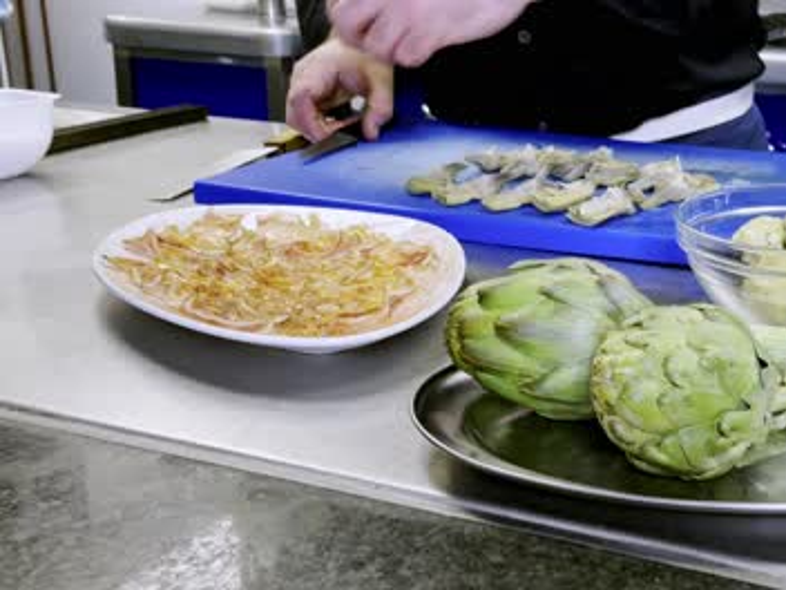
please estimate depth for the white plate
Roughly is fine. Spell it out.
one hundred fifty-one centimetres
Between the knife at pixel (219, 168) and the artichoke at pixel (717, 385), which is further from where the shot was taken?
the knife
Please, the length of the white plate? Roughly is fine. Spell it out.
twenty-seven centimetres
